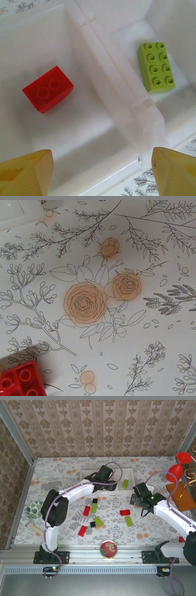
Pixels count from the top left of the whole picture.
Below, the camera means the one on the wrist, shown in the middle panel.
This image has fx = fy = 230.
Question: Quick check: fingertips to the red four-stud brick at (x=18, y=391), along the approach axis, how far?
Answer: Around 2.2 in

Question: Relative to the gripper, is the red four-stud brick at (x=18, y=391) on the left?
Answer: Yes

